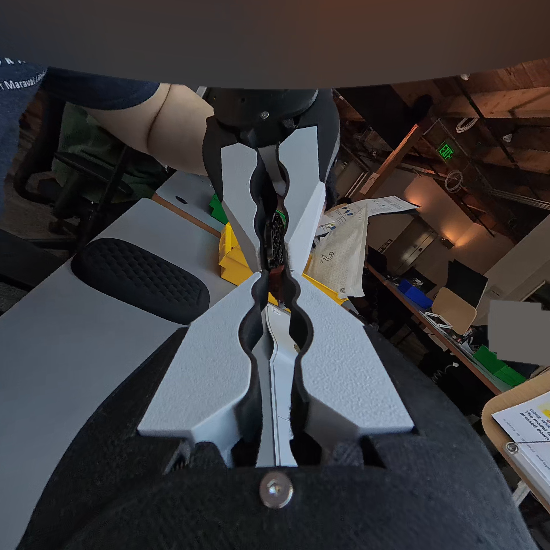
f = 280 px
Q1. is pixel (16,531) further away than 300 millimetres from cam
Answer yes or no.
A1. No

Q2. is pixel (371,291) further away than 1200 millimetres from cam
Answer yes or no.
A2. Yes

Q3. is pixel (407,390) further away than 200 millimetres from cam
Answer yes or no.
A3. No

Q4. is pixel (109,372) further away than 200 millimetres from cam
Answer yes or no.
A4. Yes

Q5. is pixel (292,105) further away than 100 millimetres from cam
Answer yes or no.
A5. Yes

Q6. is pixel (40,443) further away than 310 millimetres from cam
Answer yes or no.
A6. No

